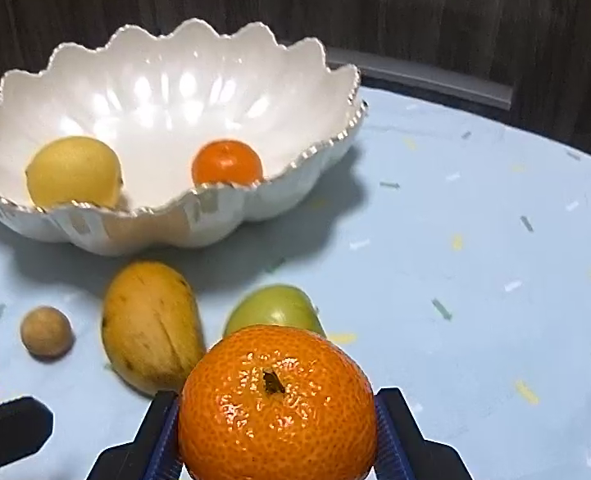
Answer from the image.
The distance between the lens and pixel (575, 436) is 20.0 cm.
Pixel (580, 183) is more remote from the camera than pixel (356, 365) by 24.9 cm.
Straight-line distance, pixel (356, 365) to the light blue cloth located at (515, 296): 20.0 cm.
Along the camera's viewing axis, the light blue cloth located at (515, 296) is 27.4 cm out.
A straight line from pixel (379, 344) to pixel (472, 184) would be 17.3 cm long.
